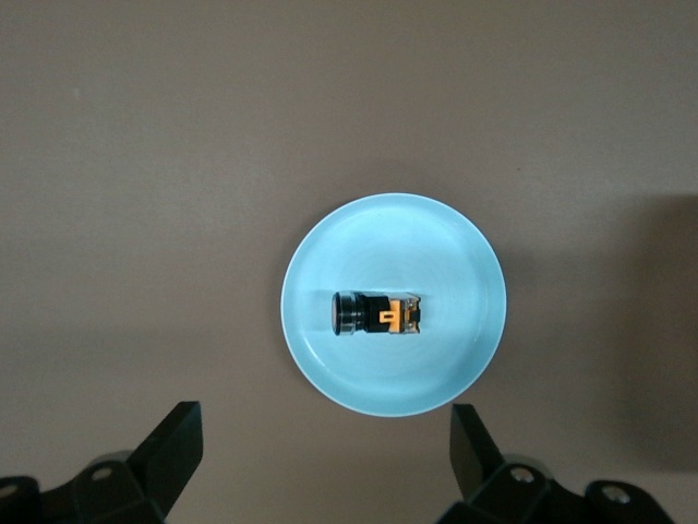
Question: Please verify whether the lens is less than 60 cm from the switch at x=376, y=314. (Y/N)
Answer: Y

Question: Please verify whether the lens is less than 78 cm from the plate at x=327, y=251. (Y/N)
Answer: Y

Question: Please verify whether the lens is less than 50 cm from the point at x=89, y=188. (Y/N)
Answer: Y

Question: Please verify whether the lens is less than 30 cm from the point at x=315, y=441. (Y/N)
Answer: N

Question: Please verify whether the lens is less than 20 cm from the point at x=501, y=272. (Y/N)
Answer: N

